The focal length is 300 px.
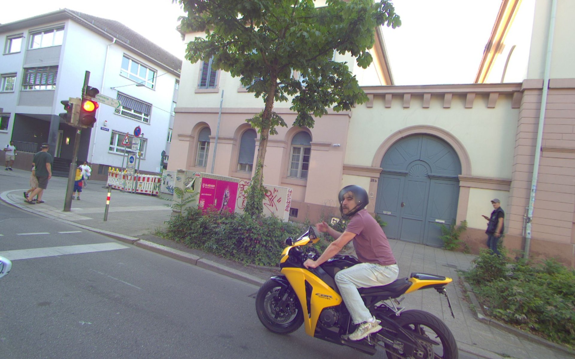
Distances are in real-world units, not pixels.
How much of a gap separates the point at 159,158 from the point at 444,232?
83.1ft

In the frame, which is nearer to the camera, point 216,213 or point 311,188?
point 216,213

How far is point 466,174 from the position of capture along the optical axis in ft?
33.1

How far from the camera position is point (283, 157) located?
41.7 feet

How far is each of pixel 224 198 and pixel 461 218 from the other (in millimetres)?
7911

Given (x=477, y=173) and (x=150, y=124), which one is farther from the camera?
(x=150, y=124)

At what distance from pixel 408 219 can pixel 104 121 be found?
23198 mm

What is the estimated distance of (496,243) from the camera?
831cm

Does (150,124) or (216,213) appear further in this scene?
(150,124)

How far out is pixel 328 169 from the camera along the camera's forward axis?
11.7 metres

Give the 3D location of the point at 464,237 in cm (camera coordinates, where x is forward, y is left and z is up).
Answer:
(994, -589, -163)

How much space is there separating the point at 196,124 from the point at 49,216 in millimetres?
8309

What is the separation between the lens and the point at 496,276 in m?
6.39

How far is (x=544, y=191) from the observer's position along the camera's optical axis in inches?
347

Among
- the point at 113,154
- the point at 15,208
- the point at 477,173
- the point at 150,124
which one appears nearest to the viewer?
the point at 15,208

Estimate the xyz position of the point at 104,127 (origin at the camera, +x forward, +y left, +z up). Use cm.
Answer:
(2304, 1440, 450)

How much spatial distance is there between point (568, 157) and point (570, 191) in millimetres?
957

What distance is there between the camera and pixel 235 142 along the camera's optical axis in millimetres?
13929

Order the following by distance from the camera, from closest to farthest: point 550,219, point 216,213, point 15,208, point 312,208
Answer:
1. point 216,213
2. point 15,208
3. point 550,219
4. point 312,208

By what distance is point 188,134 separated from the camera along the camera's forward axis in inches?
590

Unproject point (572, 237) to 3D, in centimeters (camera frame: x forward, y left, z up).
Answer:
(865, -831, -140)

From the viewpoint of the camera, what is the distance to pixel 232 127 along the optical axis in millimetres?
13837

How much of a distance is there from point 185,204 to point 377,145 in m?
7.73
